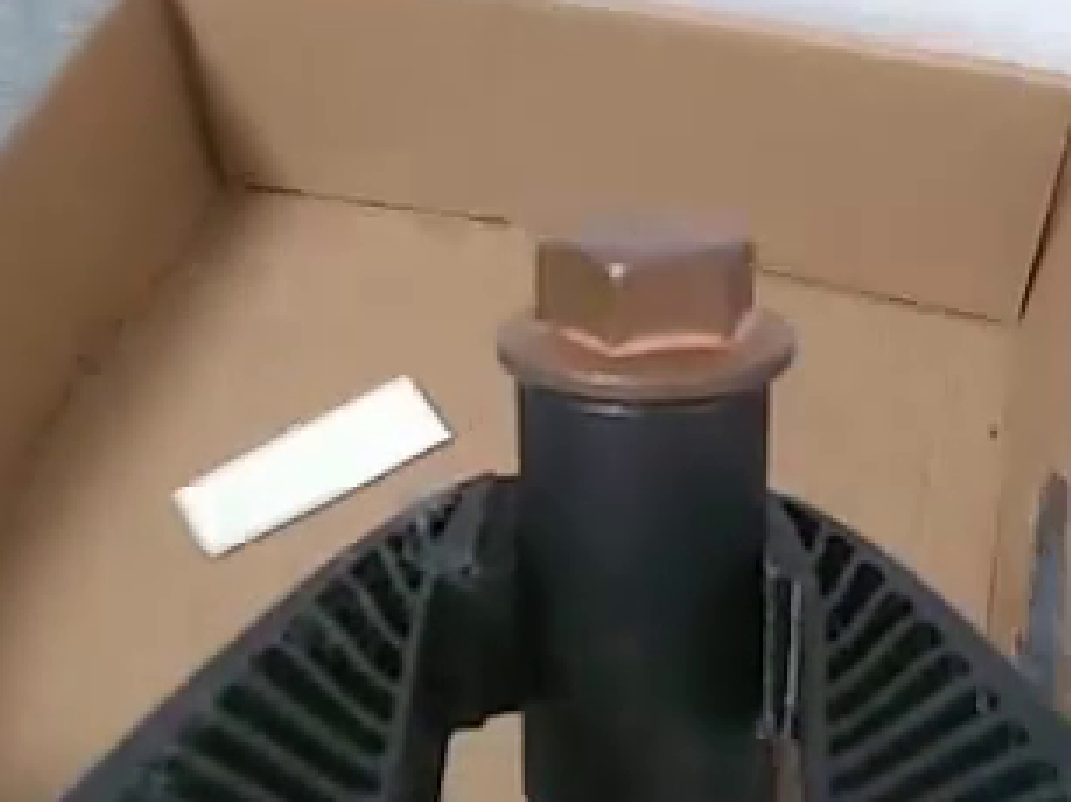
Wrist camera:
Question: Which way should I slide the crop box to centre the white slip, left or right?
Answer: Left

Question: In this photo, which edge of the white slip faces toward the upright sleeved bolt at 642,439: left or right?
Answer: Right

Question: Were both items moved onto the same ray from the camera without changing their distances, which would be the occluded one, the upright sleeved bolt at 642,439 or the white slip?
Answer: The white slip

